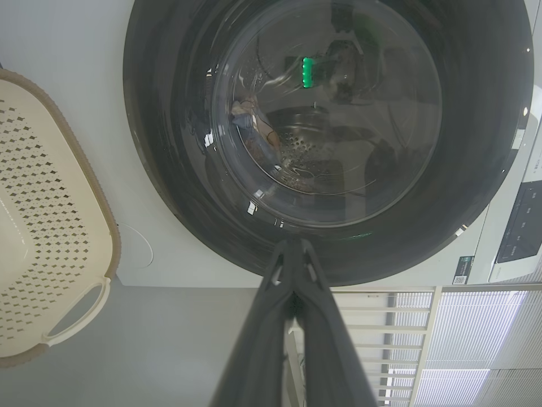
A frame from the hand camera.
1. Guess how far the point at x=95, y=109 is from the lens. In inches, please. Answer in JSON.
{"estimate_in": 16.4}
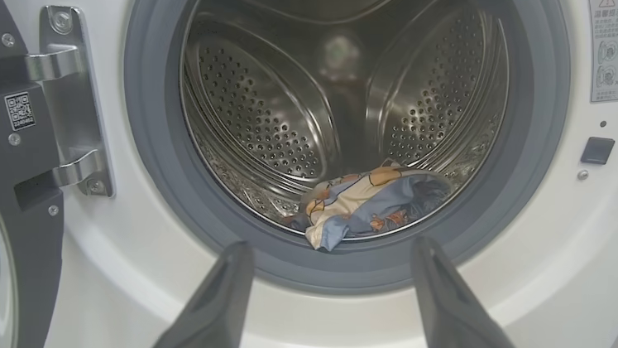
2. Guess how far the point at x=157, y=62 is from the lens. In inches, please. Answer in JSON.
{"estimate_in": 11.8}
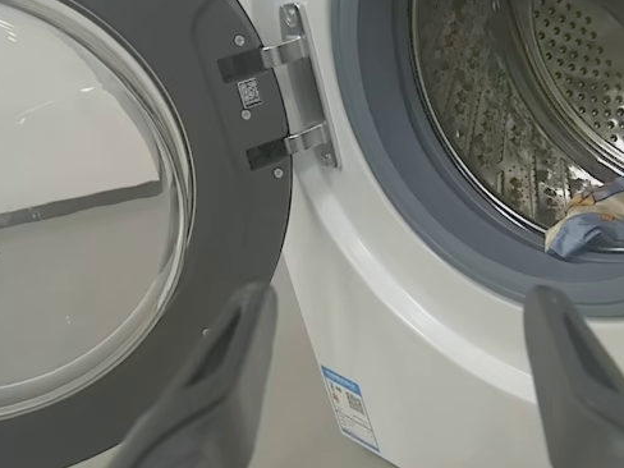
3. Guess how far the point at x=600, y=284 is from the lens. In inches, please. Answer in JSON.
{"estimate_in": 15.8}
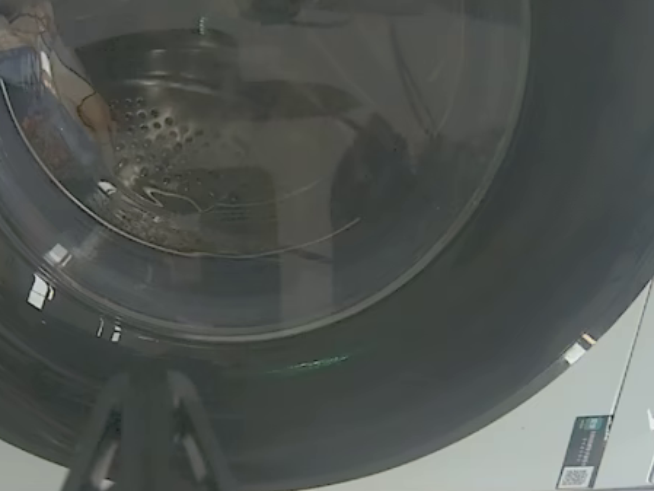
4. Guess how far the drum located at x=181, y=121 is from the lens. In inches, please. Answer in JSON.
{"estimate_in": 15.5}
